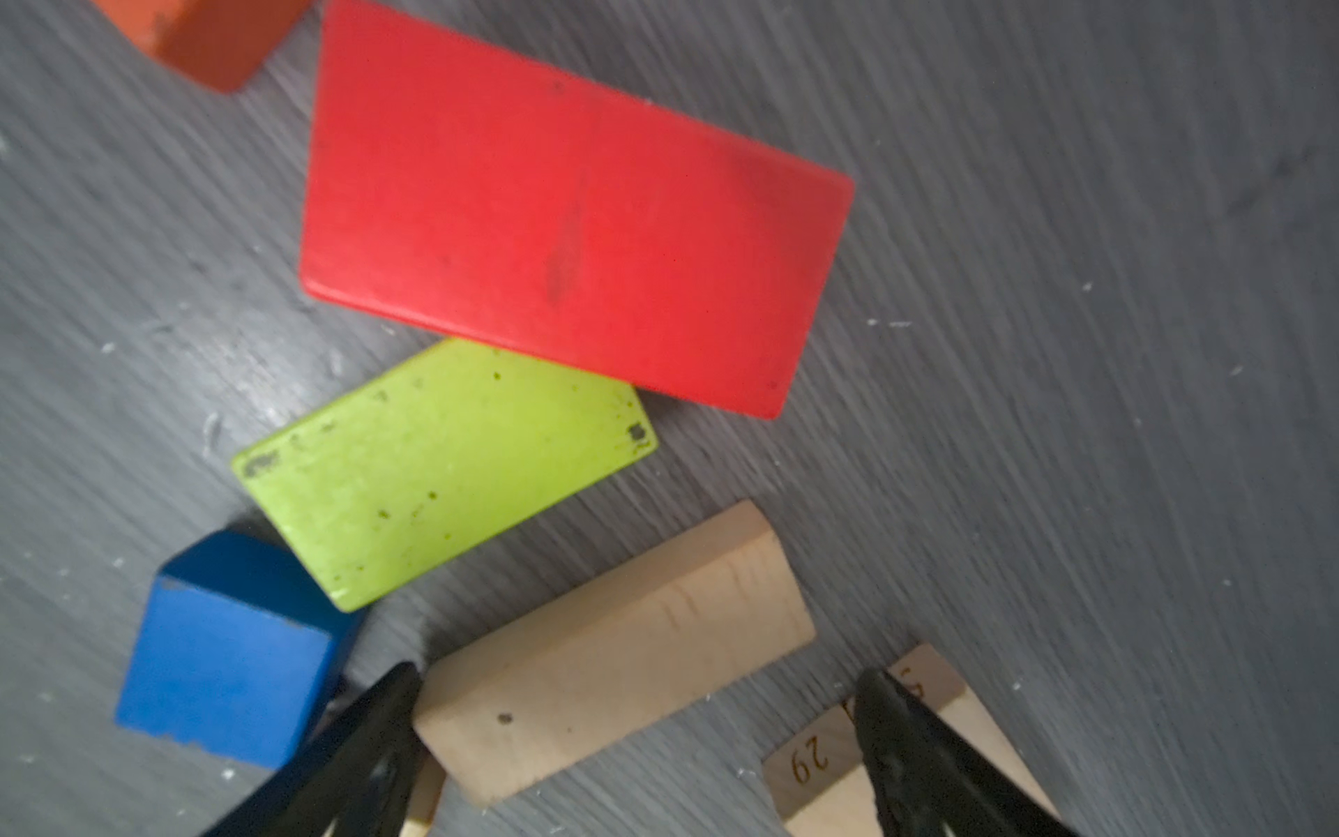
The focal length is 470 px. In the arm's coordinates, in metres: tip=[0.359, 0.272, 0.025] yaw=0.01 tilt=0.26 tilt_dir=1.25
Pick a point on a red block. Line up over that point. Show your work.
Red block: pixel (607, 228)
Where the gripper would land: (640, 688)
Error right in the picture ≈ -0.005 m
Error up in the picture ≈ 0.078 m
Picture right, in the arm's axes = (cos(yaw), sin(yaw)) = (cos(0.01), sin(0.01)) = (1.000, 0.010)
Picture up, in the arm's axes = (-sin(yaw), cos(yaw)) = (-0.010, 1.000)
Move = error right × picture right + error up × picture up = -0.005 × (1.000, 0.010) + 0.078 × (-0.010, 1.000) = (-0.006, 0.078) m
Goal = tip + move = (0.359, 0.272) + (-0.006, 0.078) = (0.353, 0.350) m
Length of the move = √((-0.006)² + 0.078²) = 0.078 m
Lined up to begin with (within 0.02 m)? 0.078 ≥ 0.02, so no
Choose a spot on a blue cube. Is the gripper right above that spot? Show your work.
Blue cube: pixel (244, 646)
Where the gripper would land: (640, 688)
Error right in the picture ≈ -0.067 m
Error up in the picture ≈ 0.018 m
Picture right, in the arm's axes = (cos(yaw), sin(yaw)) = (cos(0.01), sin(0.01)) = (1.000, 0.010)
Picture up, in the arm's axes = (-sin(yaw), cos(yaw)) = (-0.010, 1.000)
Move = error right × picture right + error up × picture up = -0.067 × (1.000, 0.010) + 0.018 × (-0.010, 1.000) = (-0.067, 0.017) m
Goal = tip + move = (0.359, 0.272) + (-0.067, 0.017) = (0.292, 0.289) m
Length of the move = √((-0.067)² + 0.017²) = 0.069 m
Lined up (within 0.02 m)? 0.069 ≥ 0.02, so no
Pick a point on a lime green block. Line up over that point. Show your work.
Lime green block: pixel (481, 431)
Where the gripper would land: (640, 688)
Error right in the picture ≈ -0.025 m
Error up in the picture ≈ 0.052 m
Picture right, in the arm's axes = (cos(yaw), sin(yaw)) = (cos(0.01), sin(0.01)) = (1.000, 0.010)
Picture up, in the arm's axes = (-sin(yaw), cos(yaw)) = (-0.010, 1.000)
Move = error right × picture right + error up × picture up = -0.025 × (1.000, 0.010) + 0.052 × (-0.010, 1.000) = (-0.026, 0.052) m
Goal = tip + move = (0.359, 0.272) + (-0.026, 0.052) = (0.333, 0.324) m
Length of the move = √((-0.026)² + 0.052²) = 0.058 m
Lined up to begin with (within 0.02 m)? 0.058 ≥ 0.02, so no
